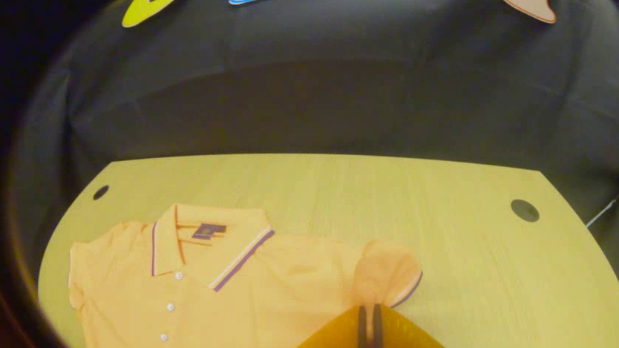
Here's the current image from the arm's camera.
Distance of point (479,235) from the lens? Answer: 221 mm
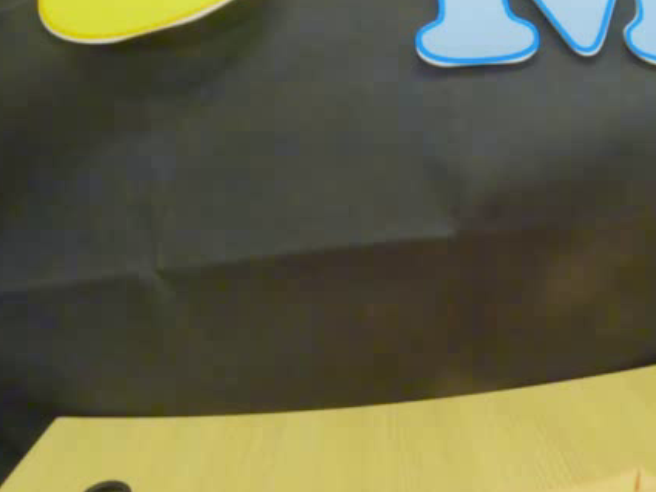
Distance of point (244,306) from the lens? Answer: 487 mm
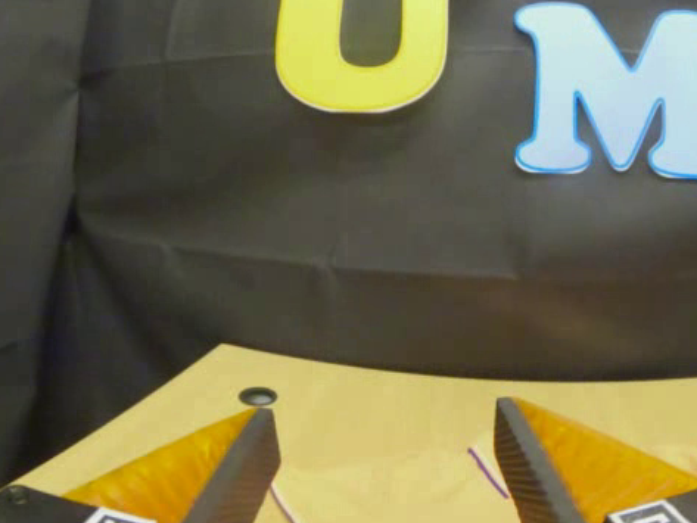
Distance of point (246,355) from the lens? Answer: 811 mm
